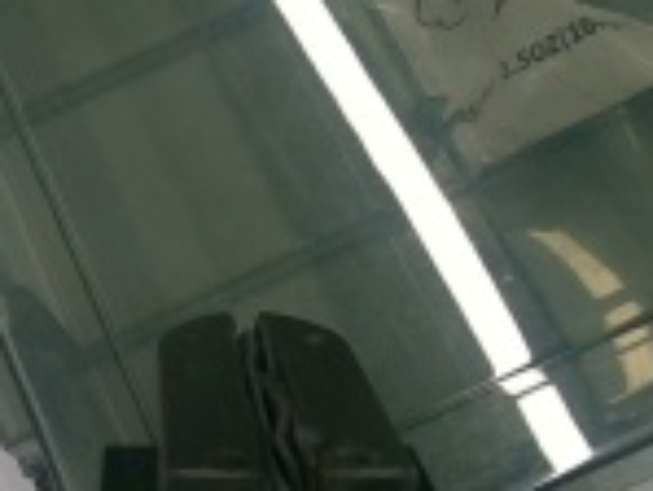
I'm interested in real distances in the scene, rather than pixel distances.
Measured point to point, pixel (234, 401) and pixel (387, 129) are 10.0 cm apart.
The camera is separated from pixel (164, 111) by 17.9 cm.
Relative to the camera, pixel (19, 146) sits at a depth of 17.6 cm.
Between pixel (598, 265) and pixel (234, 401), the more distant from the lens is pixel (598, 265).
